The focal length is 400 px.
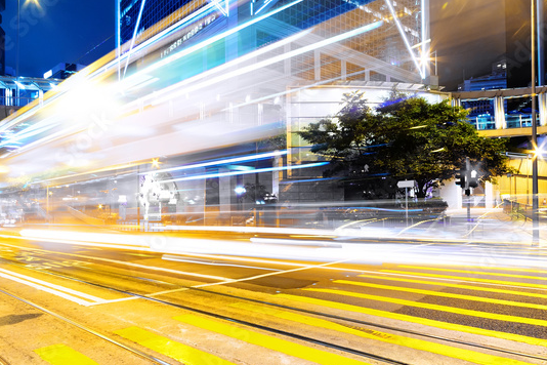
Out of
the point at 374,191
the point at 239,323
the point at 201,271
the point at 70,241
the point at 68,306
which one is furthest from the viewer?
the point at 374,191

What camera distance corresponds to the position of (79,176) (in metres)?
28.6

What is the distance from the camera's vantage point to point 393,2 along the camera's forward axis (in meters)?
80.9

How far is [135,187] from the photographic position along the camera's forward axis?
28437 mm

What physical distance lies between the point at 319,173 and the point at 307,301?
32015 mm

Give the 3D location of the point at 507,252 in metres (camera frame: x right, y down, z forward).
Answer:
(8.90, 2.71, 15.01)

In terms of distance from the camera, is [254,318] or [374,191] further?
[374,191]

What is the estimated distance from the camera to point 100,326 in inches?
262

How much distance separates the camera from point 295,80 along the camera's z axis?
42016mm

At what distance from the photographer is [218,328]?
644 cm

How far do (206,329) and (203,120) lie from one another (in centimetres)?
2052

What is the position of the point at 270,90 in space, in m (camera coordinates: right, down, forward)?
(-0.20, -8.70, 39.86)

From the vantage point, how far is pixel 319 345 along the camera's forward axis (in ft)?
18.2

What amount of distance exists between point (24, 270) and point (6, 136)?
2380 centimetres

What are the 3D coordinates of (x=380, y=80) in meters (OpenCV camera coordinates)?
(12.79, -11.90, 48.84)

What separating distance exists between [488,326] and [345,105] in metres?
34.2

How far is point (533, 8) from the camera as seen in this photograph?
59.9ft

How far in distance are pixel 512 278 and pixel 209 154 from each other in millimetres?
20691

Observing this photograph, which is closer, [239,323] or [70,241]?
[239,323]

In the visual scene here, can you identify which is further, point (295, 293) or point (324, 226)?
point (324, 226)

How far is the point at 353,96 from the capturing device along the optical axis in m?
38.2

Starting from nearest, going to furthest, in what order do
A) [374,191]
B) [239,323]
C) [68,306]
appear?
1. [239,323]
2. [68,306]
3. [374,191]

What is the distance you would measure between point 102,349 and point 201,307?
2487 mm
